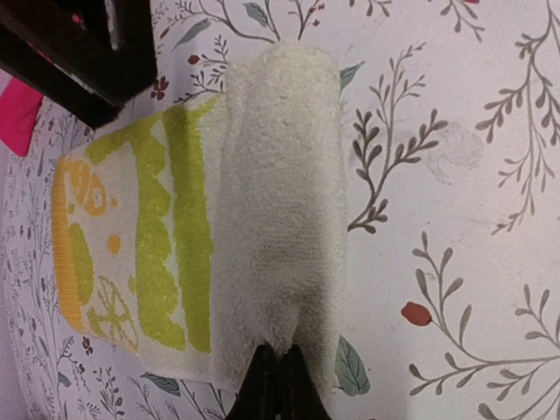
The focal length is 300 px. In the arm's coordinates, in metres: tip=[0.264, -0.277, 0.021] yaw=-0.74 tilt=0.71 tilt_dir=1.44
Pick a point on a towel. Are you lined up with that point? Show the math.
Towel: at (199, 218)
Spot straight below the gripper: (299, 341)
Gap right in the picture ≈ -0.042 m
Gap up in the picture ≈ 0.051 m
Picture right, in the arm's axes = (cos(yaw), sin(yaw)) = (cos(-0.74), sin(-0.74)) = (0.738, -0.674)
Picture up, in the arm's axes = (-sin(yaw), cos(yaw)) = (0.674, 0.738)
Move = gap right × picture right + gap up × picture up = -0.042 × (0.738, -0.674) + 0.051 × (0.674, 0.738) = (0.003, 0.066) m
Target = tip + move = (0.264, -0.277) + (0.003, 0.066) = (0.267, -0.211) m
Length of the move = √(0.003² + 0.066²) = 0.066 m
Lined up (within 0.02 m)? 0.066 ≥ 0.02, so no
